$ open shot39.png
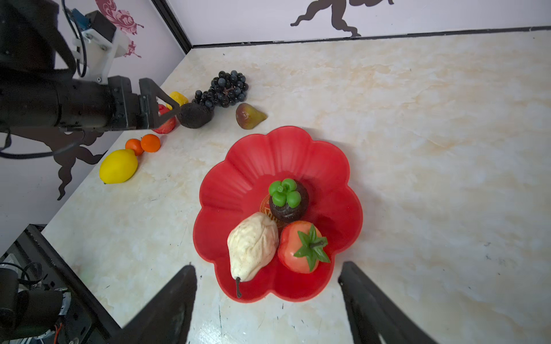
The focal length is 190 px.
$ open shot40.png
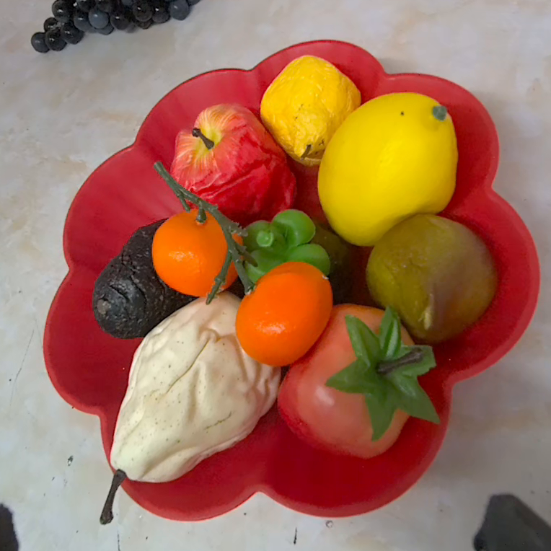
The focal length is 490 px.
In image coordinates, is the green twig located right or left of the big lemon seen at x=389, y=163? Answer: left
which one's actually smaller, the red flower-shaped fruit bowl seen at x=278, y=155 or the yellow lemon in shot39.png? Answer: yellow lemon
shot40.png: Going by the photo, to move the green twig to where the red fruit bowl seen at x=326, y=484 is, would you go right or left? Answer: right
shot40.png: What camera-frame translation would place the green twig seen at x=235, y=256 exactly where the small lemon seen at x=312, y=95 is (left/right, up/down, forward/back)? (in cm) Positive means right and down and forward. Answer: [+4.1, -8.2, +4.9]
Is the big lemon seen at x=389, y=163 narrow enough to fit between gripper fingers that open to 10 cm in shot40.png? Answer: Yes
